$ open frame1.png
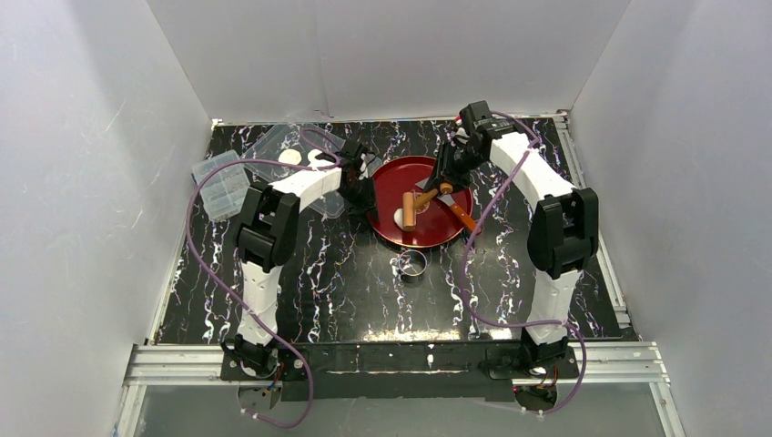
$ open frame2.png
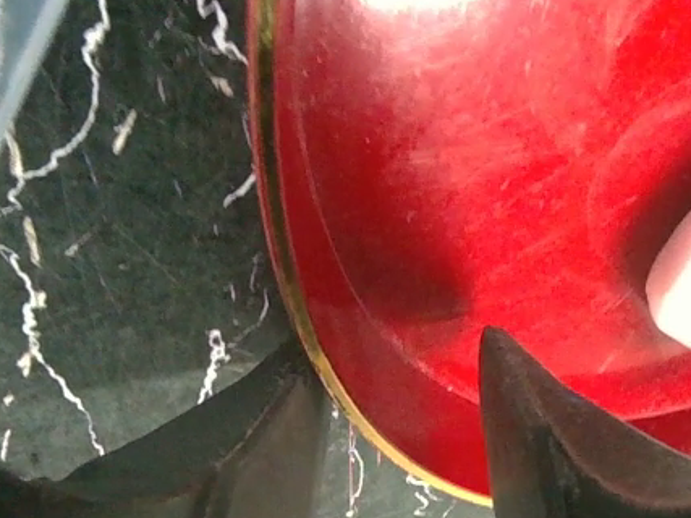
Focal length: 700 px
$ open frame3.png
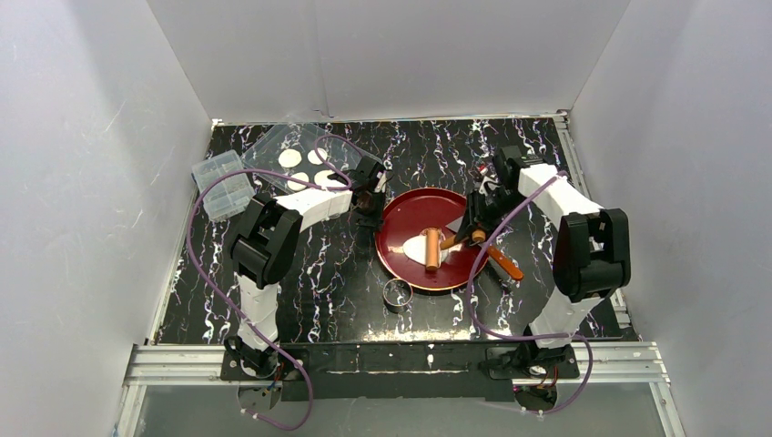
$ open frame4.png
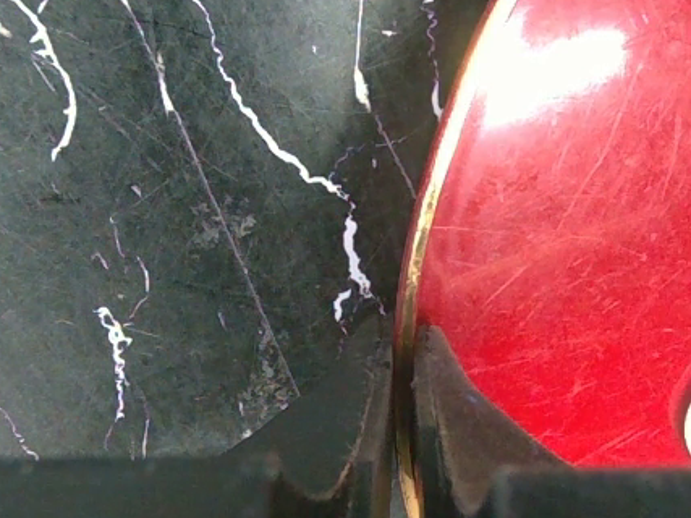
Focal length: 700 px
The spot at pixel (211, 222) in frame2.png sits 4.9 inches from the camera.
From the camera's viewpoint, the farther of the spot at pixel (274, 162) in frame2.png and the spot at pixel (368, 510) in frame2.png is the spot at pixel (368, 510) in frame2.png.
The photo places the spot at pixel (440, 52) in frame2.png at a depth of 4.4 inches.
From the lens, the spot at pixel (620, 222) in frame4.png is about 5.6 inches away.
